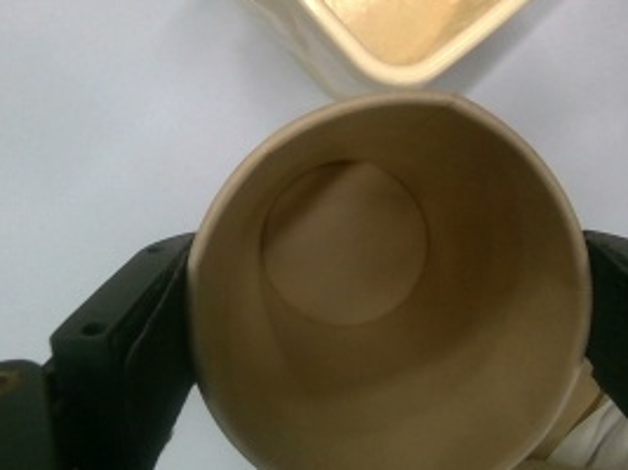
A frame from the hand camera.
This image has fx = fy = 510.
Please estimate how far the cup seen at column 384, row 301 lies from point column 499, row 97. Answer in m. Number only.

0.267

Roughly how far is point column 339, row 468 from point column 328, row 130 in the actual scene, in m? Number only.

0.055

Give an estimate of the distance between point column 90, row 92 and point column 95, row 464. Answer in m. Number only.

0.326

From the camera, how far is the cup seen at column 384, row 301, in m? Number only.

0.158

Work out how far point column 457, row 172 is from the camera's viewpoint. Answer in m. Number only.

0.102

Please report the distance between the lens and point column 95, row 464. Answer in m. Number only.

0.067

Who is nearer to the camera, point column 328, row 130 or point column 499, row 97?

point column 328, row 130

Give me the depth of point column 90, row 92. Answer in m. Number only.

0.344

